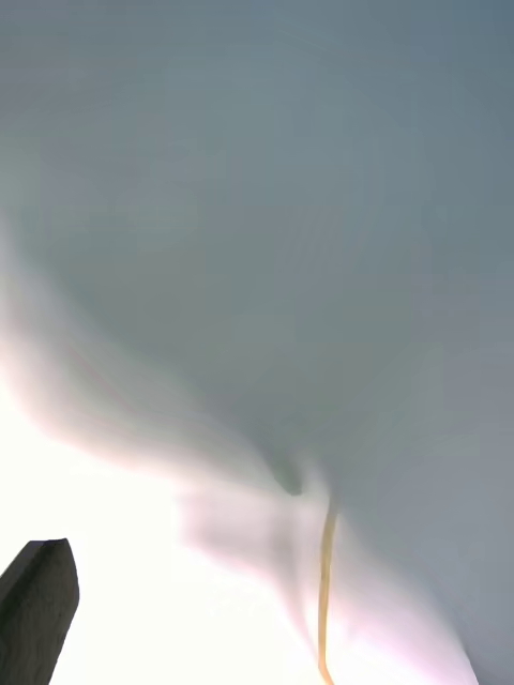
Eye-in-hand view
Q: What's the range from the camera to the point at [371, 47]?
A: 3.3 inches
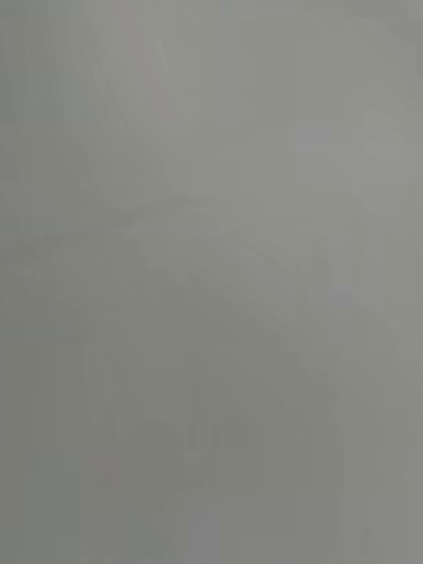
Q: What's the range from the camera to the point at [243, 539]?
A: 14.6 inches
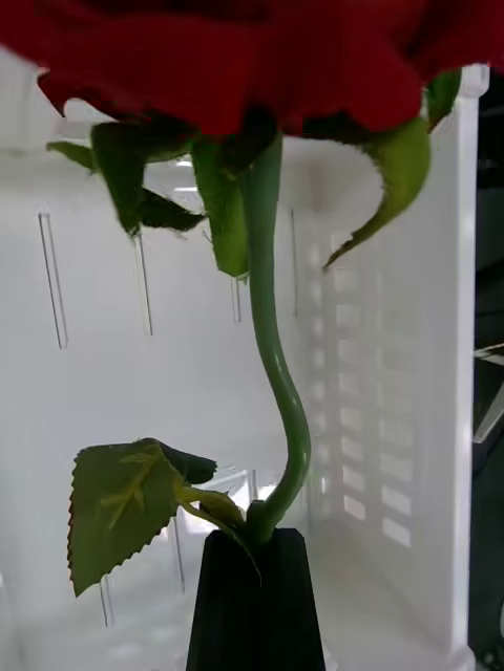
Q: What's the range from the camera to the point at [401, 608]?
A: 11.3 inches
